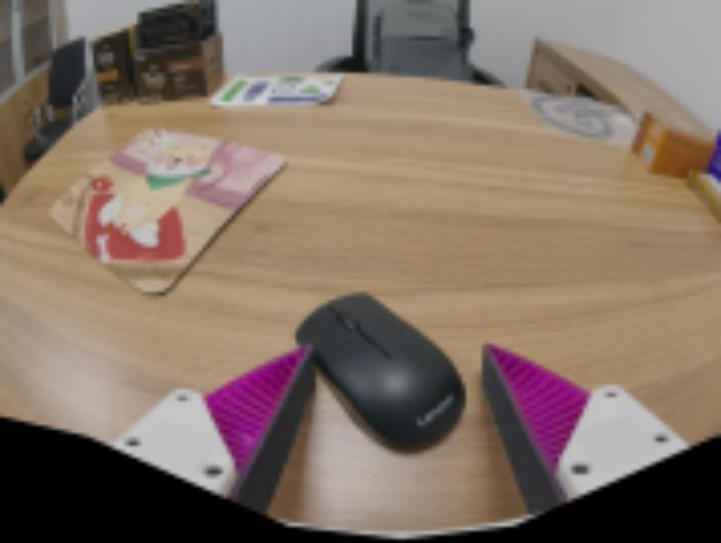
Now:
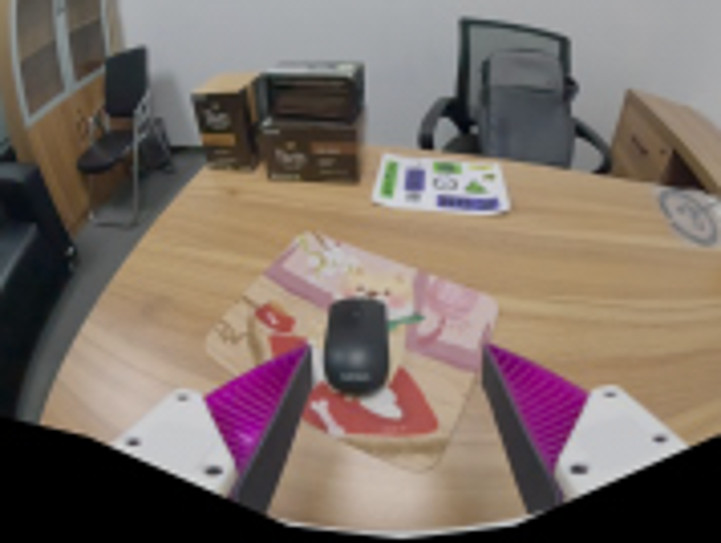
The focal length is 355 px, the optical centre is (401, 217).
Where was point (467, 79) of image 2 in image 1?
[364, 36]
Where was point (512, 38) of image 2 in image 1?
out of view
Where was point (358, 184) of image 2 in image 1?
[206, 96]
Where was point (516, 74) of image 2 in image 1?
[409, 26]
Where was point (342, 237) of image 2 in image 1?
[174, 127]
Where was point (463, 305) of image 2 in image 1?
[251, 162]
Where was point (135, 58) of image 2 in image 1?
[76, 50]
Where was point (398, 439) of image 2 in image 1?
[146, 263]
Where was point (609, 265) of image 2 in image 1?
[439, 137]
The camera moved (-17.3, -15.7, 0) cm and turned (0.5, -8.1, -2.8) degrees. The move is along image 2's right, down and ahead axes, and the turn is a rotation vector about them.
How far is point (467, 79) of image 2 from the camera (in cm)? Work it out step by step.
Match in image 1: (364, 36)
Lens distortion: too large to triangulate
Estimated depth ~ 118.6 cm
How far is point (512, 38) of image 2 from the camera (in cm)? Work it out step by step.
Match in image 1: out of view, so can't triangulate
Estimated depth ~ 112.6 cm
